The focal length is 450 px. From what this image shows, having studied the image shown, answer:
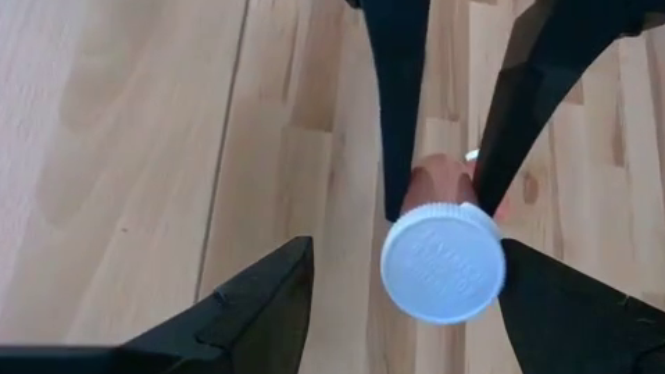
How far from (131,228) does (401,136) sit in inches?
6.40

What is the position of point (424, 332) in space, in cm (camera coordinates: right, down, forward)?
(7.8, 12.4, 37.8)

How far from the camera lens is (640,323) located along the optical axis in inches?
2.46

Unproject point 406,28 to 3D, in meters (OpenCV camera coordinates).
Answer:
(0.019, -0.040, 0.112)

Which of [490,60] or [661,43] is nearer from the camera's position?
[490,60]

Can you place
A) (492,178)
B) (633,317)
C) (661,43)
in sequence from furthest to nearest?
(661,43) > (492,178) > (633,317)

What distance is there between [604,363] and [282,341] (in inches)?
2.04

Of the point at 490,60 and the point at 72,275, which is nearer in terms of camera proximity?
the point at 72,275

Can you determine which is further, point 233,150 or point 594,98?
point 594,98

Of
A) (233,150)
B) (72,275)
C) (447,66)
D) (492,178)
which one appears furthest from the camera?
(447,66)

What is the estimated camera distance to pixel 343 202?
0.396 m

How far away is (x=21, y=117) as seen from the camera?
233mm

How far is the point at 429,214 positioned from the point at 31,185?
8.30 inches

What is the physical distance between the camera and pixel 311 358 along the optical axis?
362 millimetres

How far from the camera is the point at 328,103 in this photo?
16.40 inches

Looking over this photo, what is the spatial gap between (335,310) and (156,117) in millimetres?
212

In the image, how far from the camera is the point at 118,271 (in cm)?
22.2

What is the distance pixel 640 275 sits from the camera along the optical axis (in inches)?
16.38

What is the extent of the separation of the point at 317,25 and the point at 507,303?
0.388 meters

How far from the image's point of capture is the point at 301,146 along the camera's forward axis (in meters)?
0.403

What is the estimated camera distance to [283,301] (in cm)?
7.8

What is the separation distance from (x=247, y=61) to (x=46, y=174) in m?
0.225

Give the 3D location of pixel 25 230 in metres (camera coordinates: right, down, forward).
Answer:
(-0.142, 0.020, 0.221)
